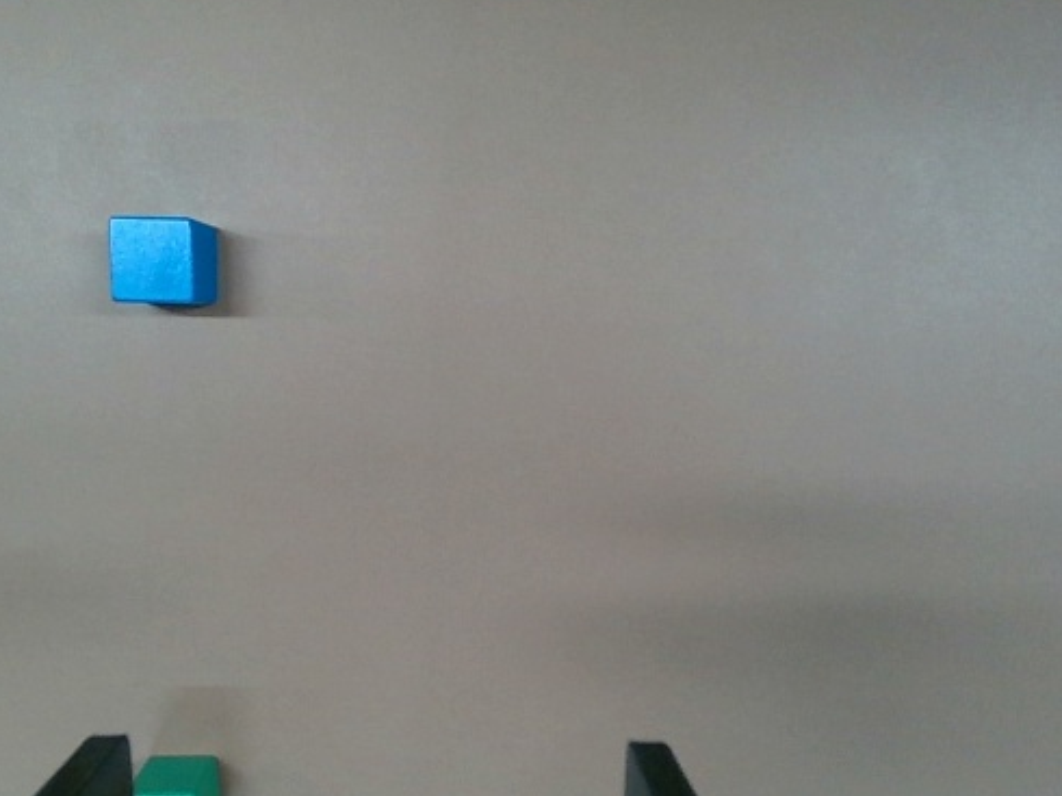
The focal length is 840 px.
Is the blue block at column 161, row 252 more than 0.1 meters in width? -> No
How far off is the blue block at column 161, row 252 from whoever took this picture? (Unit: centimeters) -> Approximately 47.9 centimeters
